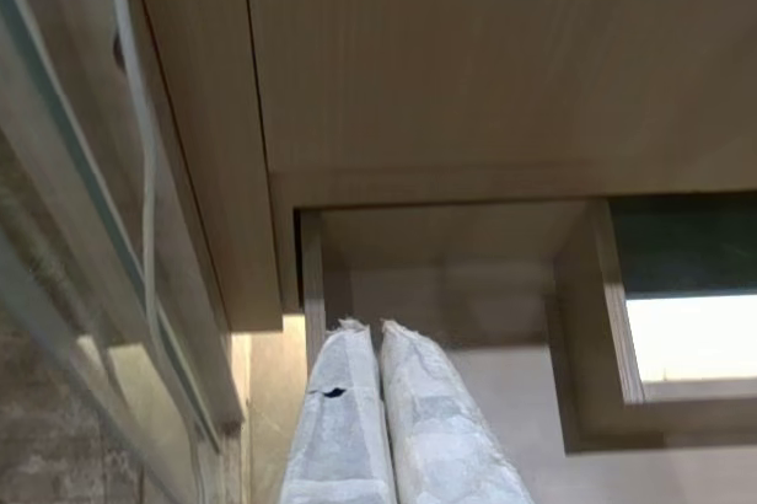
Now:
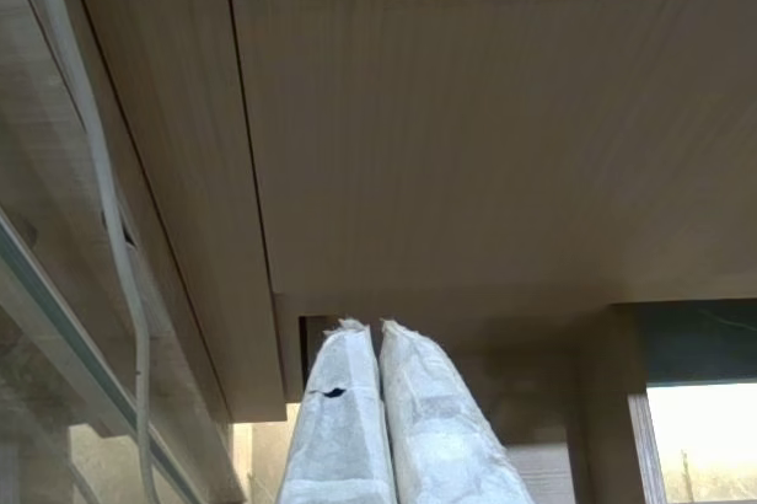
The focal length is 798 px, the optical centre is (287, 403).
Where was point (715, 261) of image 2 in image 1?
[680, 138]
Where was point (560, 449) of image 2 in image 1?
[543, 350]
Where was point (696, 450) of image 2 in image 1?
[672, 355]
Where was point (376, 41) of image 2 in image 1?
out of view
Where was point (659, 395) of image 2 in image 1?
[637, 304]
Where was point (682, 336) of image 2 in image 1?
[660, 251]
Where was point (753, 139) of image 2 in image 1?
out of view
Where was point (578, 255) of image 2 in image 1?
[551, 129]
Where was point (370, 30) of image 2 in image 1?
out of view
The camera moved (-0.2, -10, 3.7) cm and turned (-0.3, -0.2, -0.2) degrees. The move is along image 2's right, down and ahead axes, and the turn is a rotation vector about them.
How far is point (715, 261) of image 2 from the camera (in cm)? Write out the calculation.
Same point in image 1: (680, 138)
Lens distortion: too large to triangulate
Depth ≈ 54.6 cm
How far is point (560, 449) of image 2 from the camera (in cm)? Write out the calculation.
Same point in image 1: (543, 350)
Lens distortion: small
With the camera's turn undone = (543, 350) rotated by (0.3, 0.2, 0.2) degrees = (546, 347)
Shift in y = 347 - 449 = -102 px
Pixels from centre = 347 - 403 = -56 px
Depth = (focal length × move down - pixels from centre × move ahead) / shift = (798 × (-10) - (-56) × 3.7) / (-102) = (-7980 - (-207.2)) / (-102) = -7772.8 / (-102) = 76.2 cm
